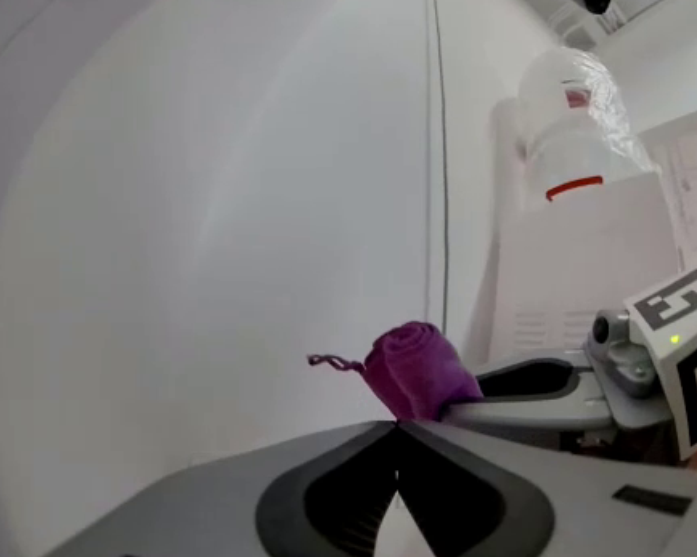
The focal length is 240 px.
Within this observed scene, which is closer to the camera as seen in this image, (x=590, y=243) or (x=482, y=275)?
(x=590, y=243)

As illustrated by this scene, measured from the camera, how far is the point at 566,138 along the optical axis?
301 mm

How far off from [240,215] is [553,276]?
42.6 cm

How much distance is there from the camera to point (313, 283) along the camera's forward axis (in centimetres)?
30.3

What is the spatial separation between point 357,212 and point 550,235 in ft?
0.953

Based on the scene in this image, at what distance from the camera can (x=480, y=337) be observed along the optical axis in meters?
0.357

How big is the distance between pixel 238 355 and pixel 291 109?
1.127 ft

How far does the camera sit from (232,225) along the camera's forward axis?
287 millimetres

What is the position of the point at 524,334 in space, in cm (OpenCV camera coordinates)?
(25.7, 8.1, 29.1)

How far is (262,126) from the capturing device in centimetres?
31.4

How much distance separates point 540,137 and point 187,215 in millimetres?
613

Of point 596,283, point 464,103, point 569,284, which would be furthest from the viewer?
point 464,103

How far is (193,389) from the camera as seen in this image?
246 mm

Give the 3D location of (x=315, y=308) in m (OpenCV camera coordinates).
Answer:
(-0.041, 0.037, 0.299)

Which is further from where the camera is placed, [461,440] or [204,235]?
[204,235]

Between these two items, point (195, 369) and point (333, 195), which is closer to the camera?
point (195, 369)

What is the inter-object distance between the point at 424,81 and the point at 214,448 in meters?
0.703

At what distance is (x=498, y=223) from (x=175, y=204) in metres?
0.517

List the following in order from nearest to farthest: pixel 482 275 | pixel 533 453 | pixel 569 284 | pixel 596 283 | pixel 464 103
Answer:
1. pixel 533 453
2. pixel 596 283
3. pixel 569 284
4. pixel 482 275
5. pixel 464 103

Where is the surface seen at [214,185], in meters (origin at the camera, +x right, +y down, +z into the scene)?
(-0.169, -0.116, 0.287)

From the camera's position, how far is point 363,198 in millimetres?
339

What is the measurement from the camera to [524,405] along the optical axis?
10.1 cm

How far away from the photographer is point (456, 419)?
0.389 ft
